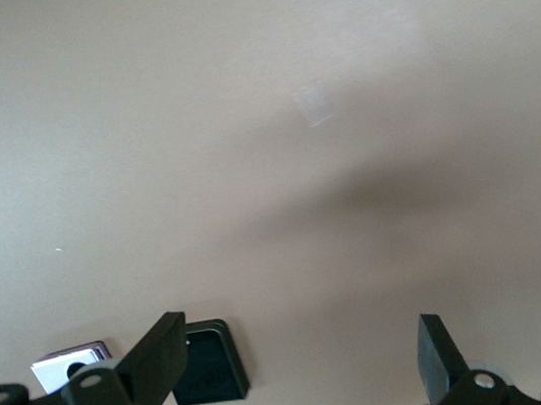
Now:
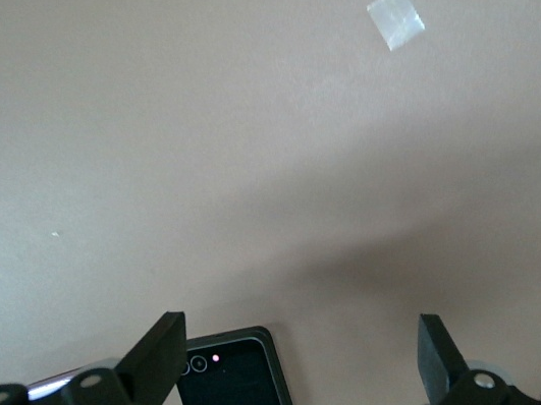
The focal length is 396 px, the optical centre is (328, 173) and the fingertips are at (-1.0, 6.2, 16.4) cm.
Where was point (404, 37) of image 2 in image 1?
[324, 120]
